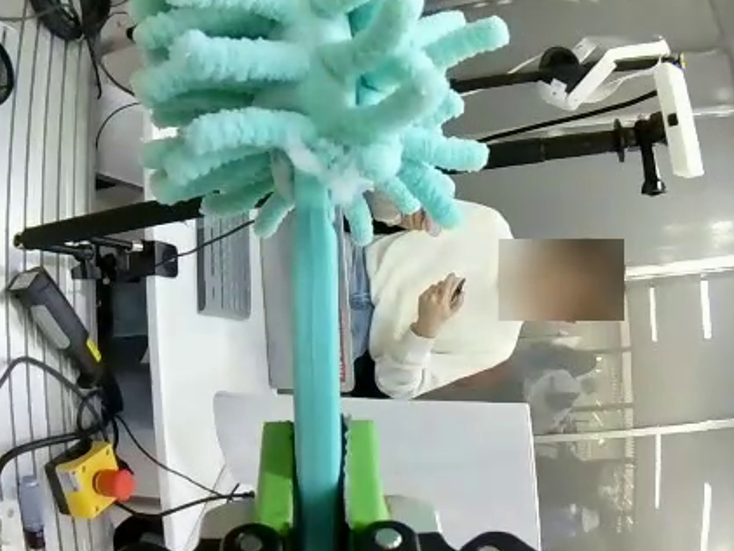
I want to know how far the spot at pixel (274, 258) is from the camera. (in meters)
1.18
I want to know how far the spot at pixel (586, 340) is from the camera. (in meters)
2.32
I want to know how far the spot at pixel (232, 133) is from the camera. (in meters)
0.10
